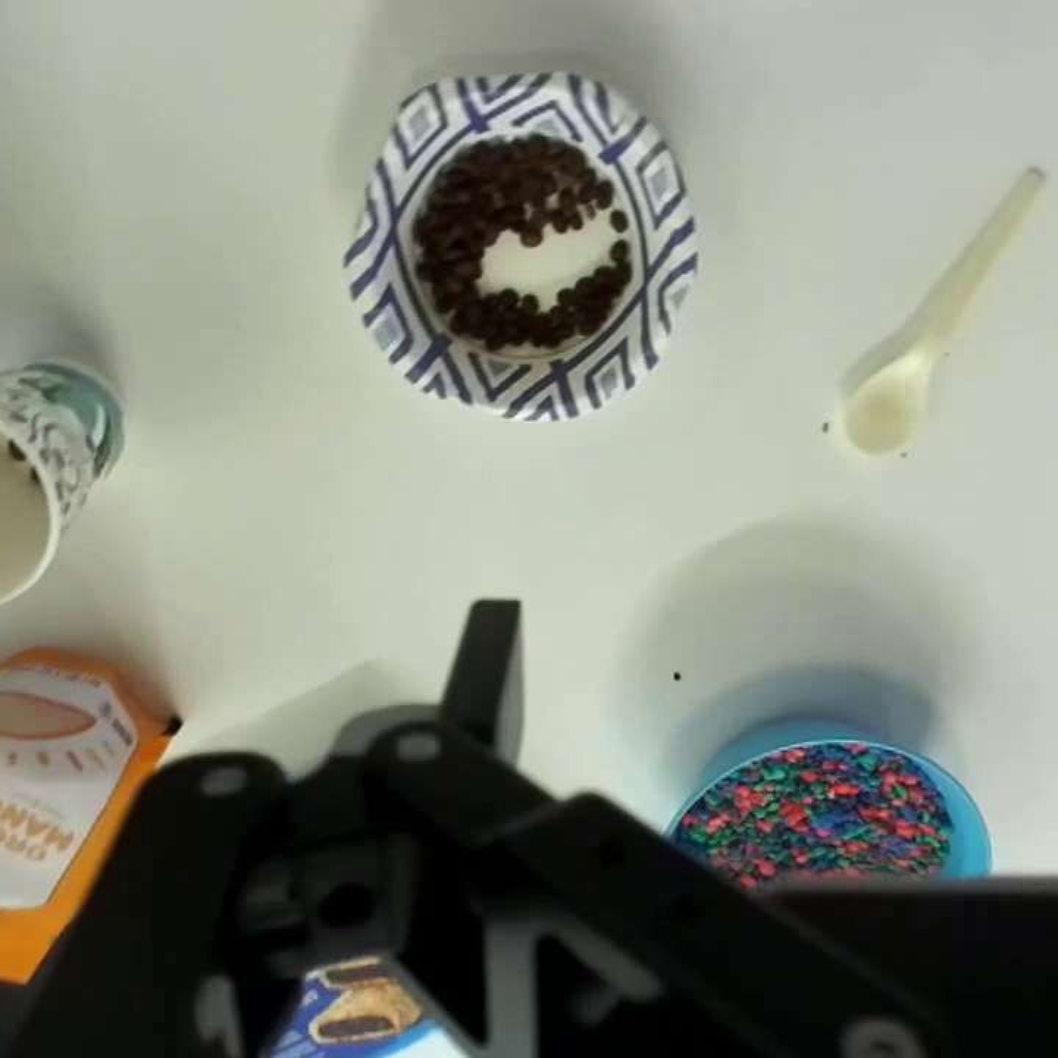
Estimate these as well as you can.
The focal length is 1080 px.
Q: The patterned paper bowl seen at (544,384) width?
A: 14.1 centimetres
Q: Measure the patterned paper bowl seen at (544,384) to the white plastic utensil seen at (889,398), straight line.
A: 16.8 centimetres
